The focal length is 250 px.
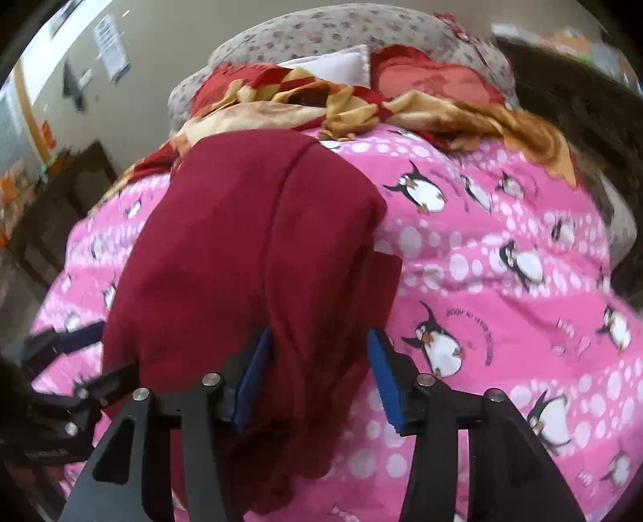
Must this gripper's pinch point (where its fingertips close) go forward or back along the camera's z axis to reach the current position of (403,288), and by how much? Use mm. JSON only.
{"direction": "forward", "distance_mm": 51}

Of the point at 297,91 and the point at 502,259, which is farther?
the point at 297,91

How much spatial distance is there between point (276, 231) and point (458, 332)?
0.14 meters

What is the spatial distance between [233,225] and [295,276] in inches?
2.01

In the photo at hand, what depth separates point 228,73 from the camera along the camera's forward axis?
534 millimetres

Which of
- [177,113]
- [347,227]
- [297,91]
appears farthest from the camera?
[177,113]

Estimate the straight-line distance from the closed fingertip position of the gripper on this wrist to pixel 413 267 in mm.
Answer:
98

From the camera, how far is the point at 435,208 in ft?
0.60

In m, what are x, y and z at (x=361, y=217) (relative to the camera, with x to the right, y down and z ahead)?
(0.021, -0.027, 0.126)

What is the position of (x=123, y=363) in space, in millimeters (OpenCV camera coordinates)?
(-117, 56, 104)

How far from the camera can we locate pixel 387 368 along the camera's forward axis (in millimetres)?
87

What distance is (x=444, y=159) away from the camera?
223mm

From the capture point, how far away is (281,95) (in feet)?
1.07

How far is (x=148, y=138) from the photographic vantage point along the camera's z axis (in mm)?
1079

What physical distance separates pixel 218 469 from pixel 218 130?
1.122 feet

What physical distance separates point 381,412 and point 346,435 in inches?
0.99

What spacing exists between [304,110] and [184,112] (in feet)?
2.48

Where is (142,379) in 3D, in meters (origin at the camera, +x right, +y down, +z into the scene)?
(-0.104, 0.064, 0.105)

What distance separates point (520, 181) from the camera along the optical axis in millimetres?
246

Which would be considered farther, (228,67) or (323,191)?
(228,67)

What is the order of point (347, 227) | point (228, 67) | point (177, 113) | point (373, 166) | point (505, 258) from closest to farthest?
point (347, 227) → point (505, 258) → point (373, 166) → point (228, 67) → point (177, 113)

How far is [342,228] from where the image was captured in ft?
0.40

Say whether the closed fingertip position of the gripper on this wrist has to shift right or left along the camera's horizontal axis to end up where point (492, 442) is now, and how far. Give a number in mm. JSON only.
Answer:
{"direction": "right", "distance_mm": 48}

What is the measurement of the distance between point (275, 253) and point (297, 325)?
0.128ft

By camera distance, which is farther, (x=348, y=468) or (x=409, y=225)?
(x=409, y=225)

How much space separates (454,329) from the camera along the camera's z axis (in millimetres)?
159

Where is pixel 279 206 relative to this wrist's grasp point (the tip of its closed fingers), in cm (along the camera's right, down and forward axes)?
(-2.5, -7.2, 0.4)
